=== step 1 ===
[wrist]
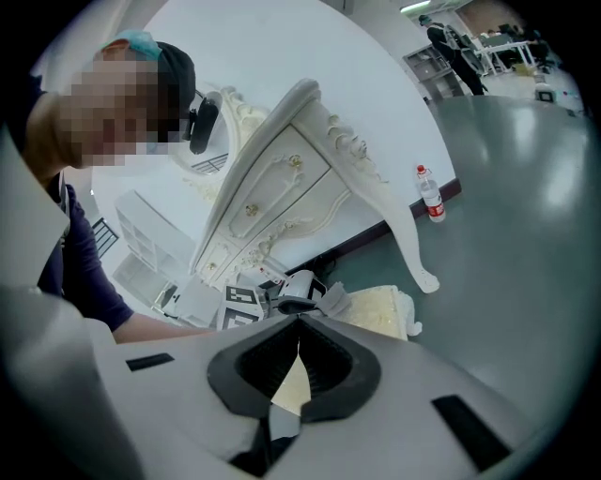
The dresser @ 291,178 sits 27.0 centimeters from the camera.
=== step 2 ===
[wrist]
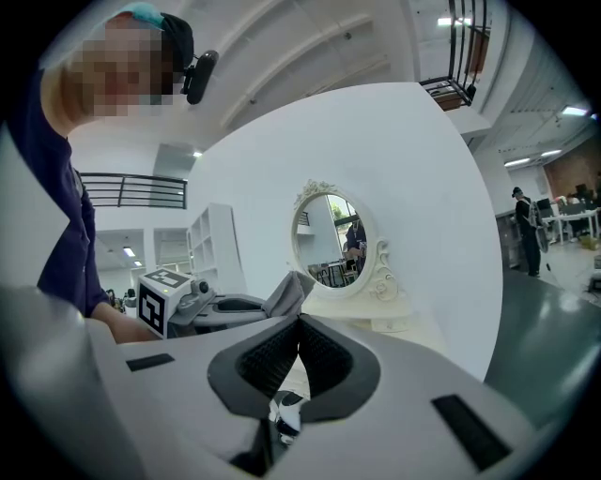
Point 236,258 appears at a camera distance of 137.7 centimeters.
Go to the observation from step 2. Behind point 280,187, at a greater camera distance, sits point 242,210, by 29.1 centimeters.
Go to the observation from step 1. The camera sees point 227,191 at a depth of 30.8 centimeters.
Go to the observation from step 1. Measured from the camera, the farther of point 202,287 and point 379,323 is point 202,287.
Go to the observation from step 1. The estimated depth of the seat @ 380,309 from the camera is 21.2 centimeters.
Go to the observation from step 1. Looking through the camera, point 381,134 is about 47.8 centimeters away.
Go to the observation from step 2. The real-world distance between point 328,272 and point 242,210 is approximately 100.4 centimeters.
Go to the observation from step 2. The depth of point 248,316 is 15.5 centimeters.
